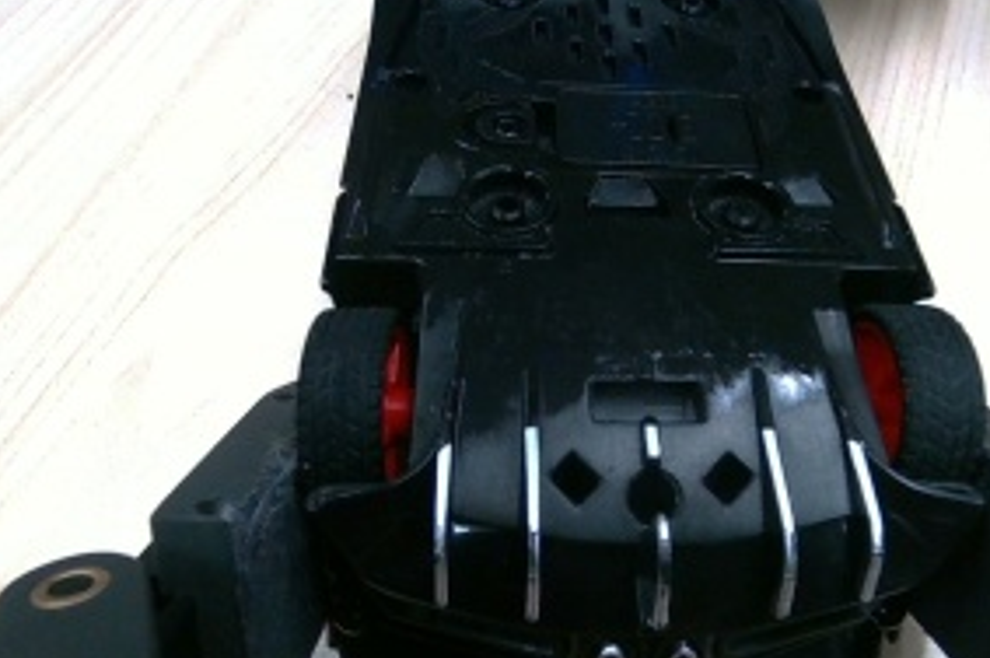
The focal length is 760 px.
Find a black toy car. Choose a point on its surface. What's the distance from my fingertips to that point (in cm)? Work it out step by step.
Where the fingertips would meet: at (607, 421), depth ≈ 11.4 cm
Black toy car: at (641, 407), depth ≈ 6.4 cm
Forward = object depth - fingertip depth = 6.4 - 11.4 = -5.0 cm
Right of the fingertips ≈ -0.1 cm
Down from the fingertips ≈ -0.4 cm
Distance = √(forward² + right² + down²) = √((-5.0)² + (-0.1)² + (-0.4)²) = 5.0 cm
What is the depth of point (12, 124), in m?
0.156
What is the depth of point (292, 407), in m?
0.080
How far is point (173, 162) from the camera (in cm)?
14.7
